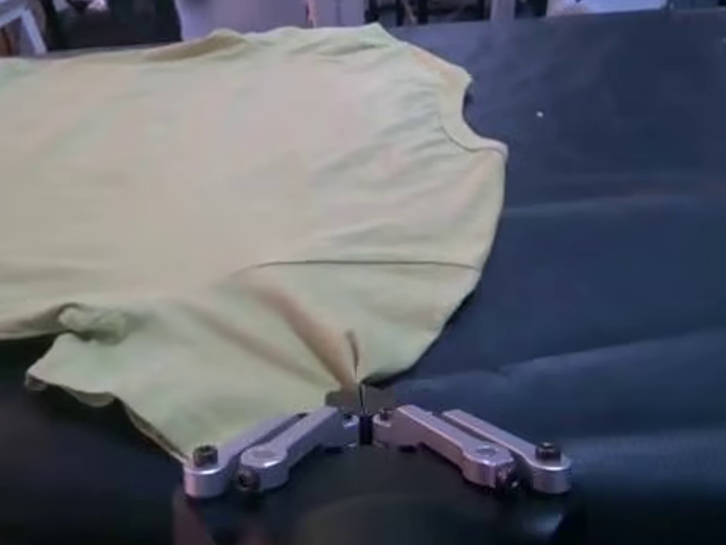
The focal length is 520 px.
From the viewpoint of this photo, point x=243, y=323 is 27 cm away.
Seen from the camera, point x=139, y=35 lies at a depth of 183 cm.
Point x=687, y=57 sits 52 cm from the camera.
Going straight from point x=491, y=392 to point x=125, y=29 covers 200 cm.
